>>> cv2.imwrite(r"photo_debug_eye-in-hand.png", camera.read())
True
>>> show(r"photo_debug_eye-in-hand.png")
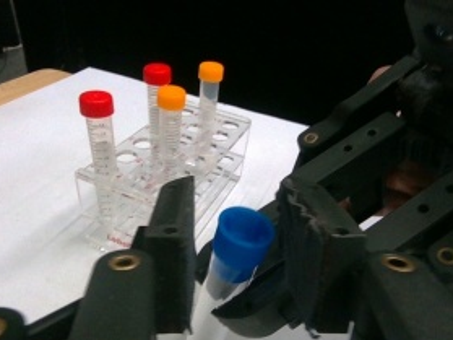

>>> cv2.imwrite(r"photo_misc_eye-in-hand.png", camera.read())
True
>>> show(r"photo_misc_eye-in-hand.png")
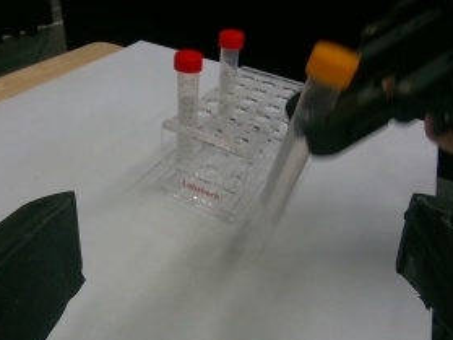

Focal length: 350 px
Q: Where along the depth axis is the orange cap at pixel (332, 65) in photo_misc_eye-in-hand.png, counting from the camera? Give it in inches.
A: 5.9 inches.
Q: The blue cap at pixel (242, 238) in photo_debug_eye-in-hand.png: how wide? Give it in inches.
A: 0.6 inches.
